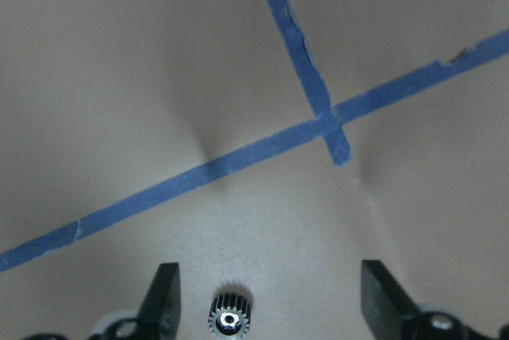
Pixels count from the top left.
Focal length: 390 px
- Estimate the sideways and vertical offset of the bearing gear seen at (229, 319) from the gripper's line of sight. (Unit: inches) Round it.
= left by 1, down by 2
